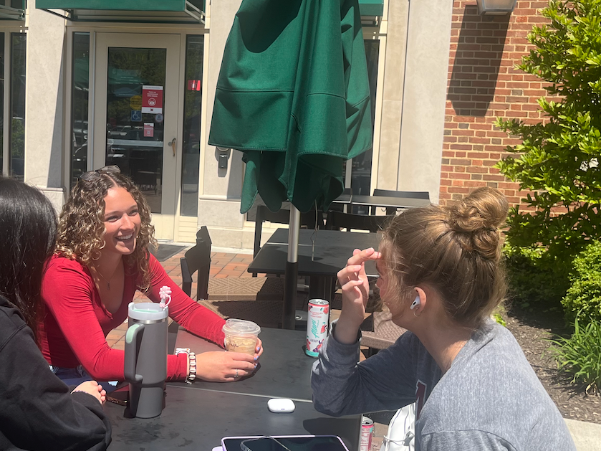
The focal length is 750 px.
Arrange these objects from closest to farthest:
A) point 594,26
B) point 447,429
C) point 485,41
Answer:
point 447,429
point 594,26
point 485,41

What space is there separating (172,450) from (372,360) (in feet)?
2.13

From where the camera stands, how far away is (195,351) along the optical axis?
8.98ft

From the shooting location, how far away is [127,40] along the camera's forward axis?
29.9 ft

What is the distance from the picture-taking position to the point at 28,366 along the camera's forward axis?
173 cm

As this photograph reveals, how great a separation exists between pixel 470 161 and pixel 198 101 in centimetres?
331

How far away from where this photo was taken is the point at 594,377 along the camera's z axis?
476 centimetres

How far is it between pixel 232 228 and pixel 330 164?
19.4 ft

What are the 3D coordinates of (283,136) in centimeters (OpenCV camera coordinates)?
(-7, -37, 310)

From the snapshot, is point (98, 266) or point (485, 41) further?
point (485, 41)

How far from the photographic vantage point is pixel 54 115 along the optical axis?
29.6ft

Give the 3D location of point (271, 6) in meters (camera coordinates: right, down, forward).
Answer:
(-0.12, -0.91, 3.11)

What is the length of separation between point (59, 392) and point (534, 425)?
108 cm

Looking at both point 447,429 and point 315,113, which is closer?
point 447,429

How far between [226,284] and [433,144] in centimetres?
322

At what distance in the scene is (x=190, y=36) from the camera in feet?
29.8

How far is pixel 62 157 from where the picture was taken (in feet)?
30.1

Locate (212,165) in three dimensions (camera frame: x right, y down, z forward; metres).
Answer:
(-1.06, -0.72, 8.97)

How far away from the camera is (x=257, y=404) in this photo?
91.6 inches

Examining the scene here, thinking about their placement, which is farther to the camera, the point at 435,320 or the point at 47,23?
the point at 47,23

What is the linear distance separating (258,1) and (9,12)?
6.99m

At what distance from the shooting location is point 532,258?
663cm

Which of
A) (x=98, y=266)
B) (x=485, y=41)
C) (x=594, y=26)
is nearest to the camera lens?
(x=98, y=266)
